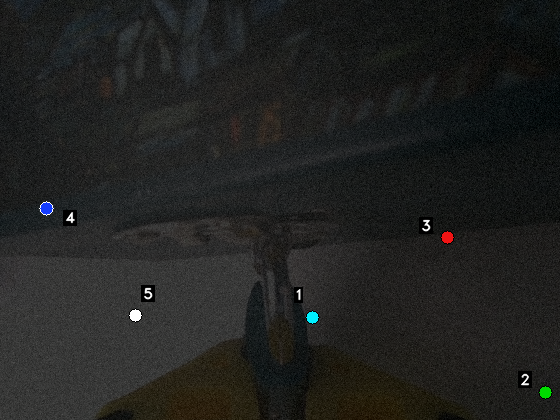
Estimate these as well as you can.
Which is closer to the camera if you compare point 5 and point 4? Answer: point 4
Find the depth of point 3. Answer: 0.096 m
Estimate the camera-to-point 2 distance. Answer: 0.081 m
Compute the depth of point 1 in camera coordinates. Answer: 0.110 m
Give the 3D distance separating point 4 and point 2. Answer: 0.099 m
